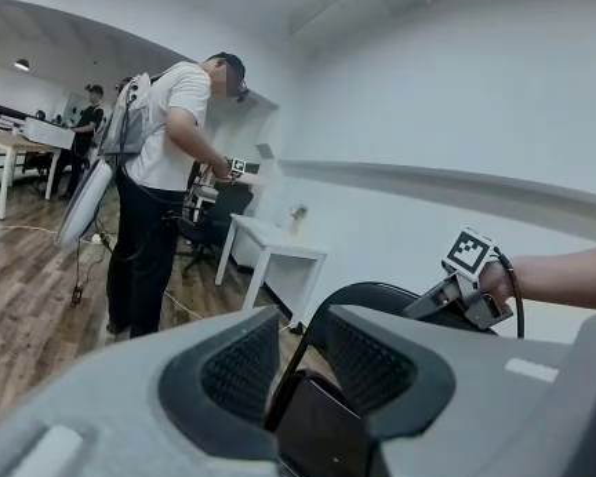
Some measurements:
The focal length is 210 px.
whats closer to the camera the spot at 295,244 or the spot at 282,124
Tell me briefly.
The spot at 295,244 is nearer.
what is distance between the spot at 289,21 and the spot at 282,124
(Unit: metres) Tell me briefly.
Straight line: 1.55 m.
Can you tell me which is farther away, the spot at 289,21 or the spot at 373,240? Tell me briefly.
It's the spot at 289,21.
